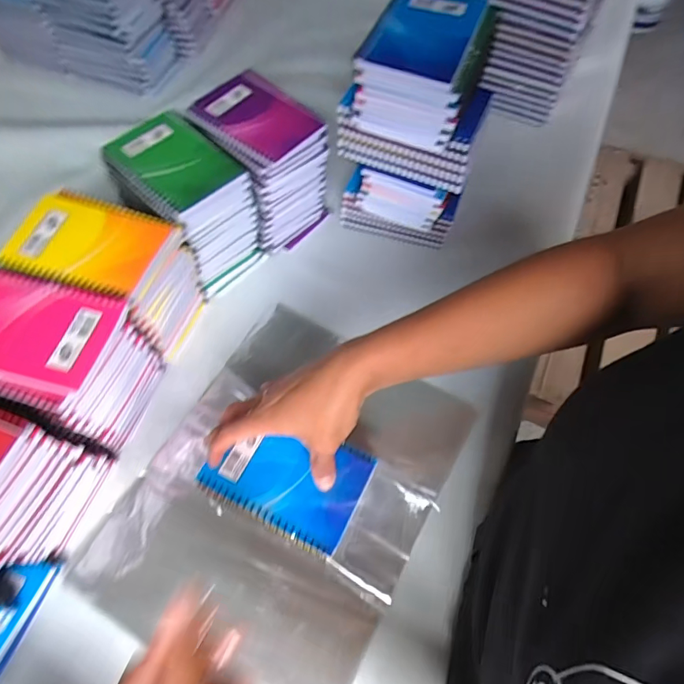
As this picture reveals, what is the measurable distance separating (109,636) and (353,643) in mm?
202

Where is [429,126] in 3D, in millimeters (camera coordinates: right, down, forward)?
(75, -183, 392)

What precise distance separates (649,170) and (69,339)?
1.785 metres

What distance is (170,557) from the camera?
0.404 metres

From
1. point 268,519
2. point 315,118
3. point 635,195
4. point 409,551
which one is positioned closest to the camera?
point 268,519

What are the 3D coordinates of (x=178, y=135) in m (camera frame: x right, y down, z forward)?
(-0.166, -0.210, 0.468)

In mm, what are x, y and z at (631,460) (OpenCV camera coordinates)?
(136, 56, 215)

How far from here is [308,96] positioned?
2.407ft

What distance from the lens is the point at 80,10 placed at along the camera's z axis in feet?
1.989

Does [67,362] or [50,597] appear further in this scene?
[50,597]

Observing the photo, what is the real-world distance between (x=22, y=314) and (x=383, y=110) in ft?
1.108

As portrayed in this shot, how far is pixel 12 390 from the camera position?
335 millimetres

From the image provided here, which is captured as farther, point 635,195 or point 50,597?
point 635,195

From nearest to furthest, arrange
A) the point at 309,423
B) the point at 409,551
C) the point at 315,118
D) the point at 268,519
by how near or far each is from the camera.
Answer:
the point at 309,423 → the point at 268,519 → the point at 409,551 → the point at 315,118

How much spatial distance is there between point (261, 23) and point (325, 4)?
135 mm

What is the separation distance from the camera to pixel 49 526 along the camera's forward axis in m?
0.376

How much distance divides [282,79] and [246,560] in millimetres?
698

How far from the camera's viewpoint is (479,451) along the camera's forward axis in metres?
0.440

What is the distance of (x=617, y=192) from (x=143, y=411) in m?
1.628

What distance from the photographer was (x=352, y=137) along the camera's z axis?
0.458m

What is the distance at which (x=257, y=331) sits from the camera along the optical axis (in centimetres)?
51.3

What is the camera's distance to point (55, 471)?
35.8 cm

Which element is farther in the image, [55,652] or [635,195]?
[635,195]
